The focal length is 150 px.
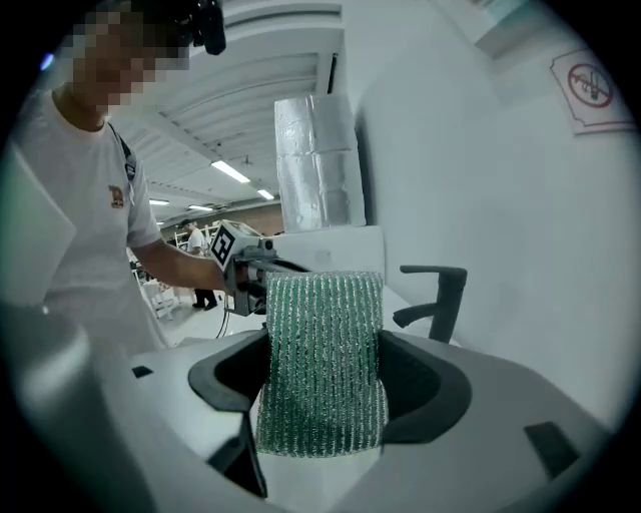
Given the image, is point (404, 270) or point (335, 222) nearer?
point (404, 270)

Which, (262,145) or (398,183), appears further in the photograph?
(262,145)

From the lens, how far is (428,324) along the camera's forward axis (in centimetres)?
30.1

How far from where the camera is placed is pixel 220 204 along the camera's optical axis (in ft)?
13.696

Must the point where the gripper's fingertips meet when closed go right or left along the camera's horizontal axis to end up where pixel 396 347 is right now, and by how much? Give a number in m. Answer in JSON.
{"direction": "right", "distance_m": 0.044}

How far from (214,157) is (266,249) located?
307.6cm

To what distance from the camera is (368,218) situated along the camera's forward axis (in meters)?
0.724

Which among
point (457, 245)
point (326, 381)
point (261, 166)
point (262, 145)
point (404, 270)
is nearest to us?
point (326, 381)

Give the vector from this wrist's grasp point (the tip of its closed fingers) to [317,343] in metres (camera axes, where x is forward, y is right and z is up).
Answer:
(-0.022, 0.005, 0.001)

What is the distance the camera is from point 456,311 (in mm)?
187

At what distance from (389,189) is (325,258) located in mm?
360

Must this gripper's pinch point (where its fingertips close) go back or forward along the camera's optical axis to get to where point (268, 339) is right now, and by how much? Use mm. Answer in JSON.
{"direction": "back", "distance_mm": 26}

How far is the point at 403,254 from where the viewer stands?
0.481 m

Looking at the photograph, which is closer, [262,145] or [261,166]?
[262,145]

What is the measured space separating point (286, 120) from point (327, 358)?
33.27 inches

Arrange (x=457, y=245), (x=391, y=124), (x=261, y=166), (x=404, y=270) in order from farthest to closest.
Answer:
(x=261, y=166), (x=391, y=124), (x=457, y=245), (x=404, y=270)

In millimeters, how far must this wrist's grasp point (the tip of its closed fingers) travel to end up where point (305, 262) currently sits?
487

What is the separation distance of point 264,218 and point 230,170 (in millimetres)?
2341

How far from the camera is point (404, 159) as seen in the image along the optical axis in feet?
1.297

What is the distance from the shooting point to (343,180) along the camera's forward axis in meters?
0.601

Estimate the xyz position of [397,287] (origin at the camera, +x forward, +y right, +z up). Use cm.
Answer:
(52.6, 28.1, -11.2)

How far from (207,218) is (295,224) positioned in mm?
5480

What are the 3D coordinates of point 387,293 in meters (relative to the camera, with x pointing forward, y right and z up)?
(0.494, 0.226, -0.125)

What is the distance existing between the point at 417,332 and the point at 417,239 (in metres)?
0.256

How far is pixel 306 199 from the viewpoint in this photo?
602 mm

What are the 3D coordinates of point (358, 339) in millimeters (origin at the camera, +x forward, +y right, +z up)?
(85, 22, -50)

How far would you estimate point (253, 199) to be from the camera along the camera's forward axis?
14.471 ft
